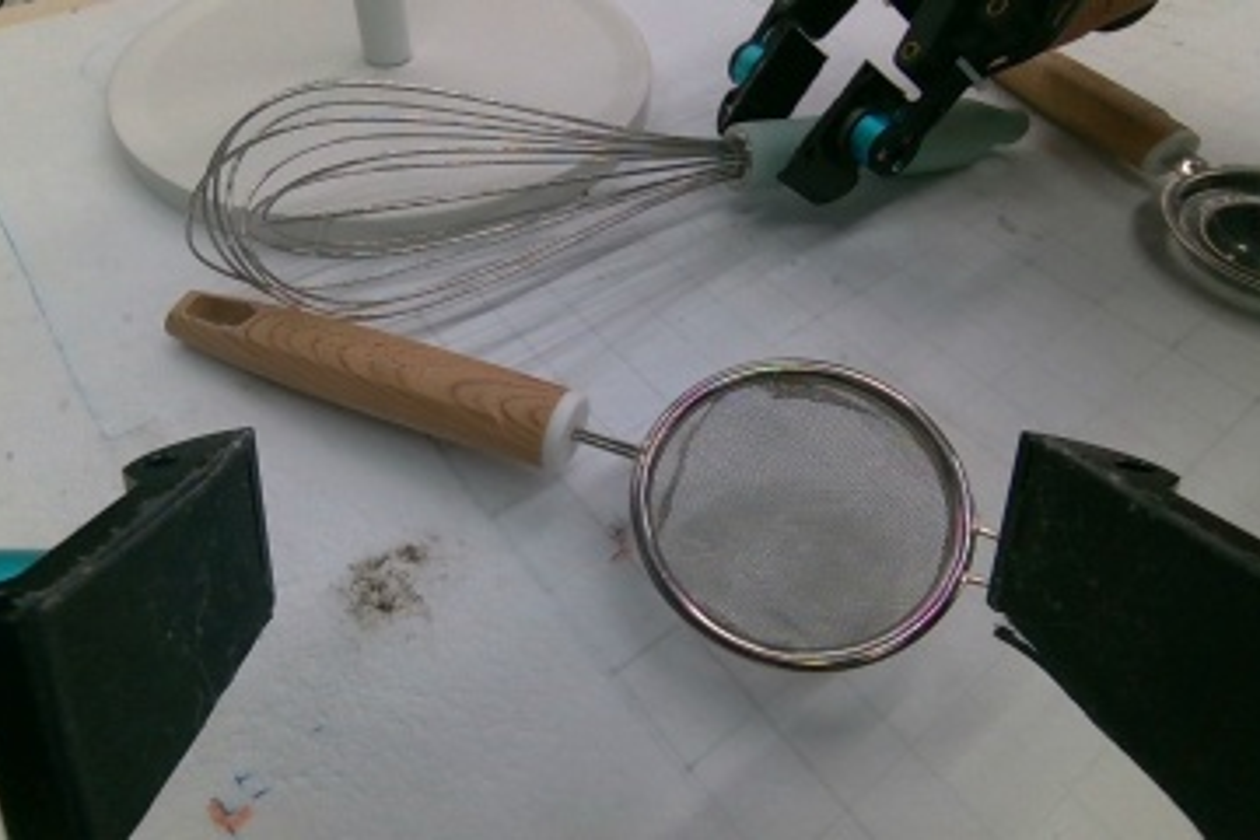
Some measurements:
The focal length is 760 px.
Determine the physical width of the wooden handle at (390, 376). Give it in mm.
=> The wooden handle at (390, 376) is approximately 20 millimetres in width.
